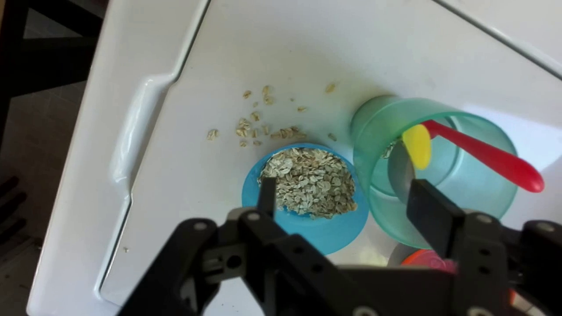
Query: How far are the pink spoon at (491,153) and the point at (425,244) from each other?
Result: I'd say 0.067m.
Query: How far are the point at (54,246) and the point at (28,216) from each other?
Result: I'd say 1.495m.
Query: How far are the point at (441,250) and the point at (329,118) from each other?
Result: I'd say 0.207m.
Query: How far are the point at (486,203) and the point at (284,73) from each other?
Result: I'd say 0.200m.
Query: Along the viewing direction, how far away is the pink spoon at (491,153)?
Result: 0.182m.
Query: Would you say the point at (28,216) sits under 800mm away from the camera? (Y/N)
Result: N
